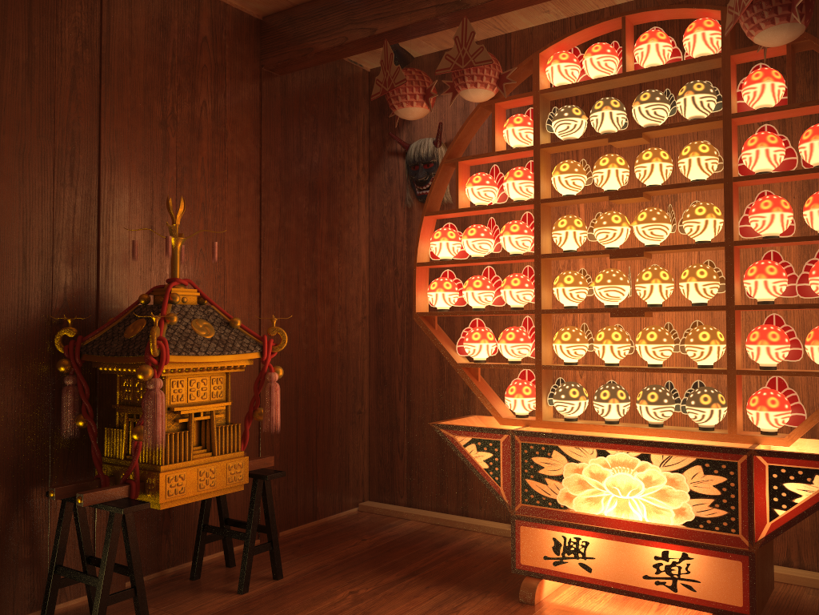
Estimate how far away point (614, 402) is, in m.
2.625
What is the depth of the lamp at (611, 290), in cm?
271.9
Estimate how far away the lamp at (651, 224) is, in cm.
264.3
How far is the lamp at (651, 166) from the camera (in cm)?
263.0
